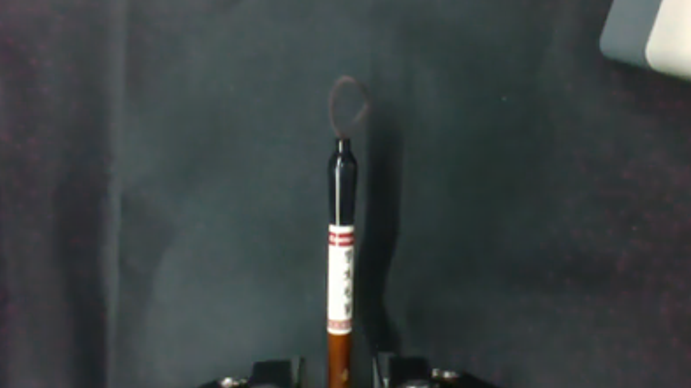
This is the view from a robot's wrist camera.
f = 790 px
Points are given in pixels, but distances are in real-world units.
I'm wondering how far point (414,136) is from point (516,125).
3.4 cm
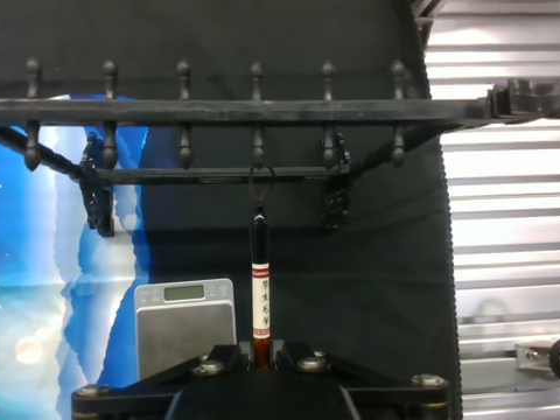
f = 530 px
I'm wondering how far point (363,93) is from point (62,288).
39.9 cm
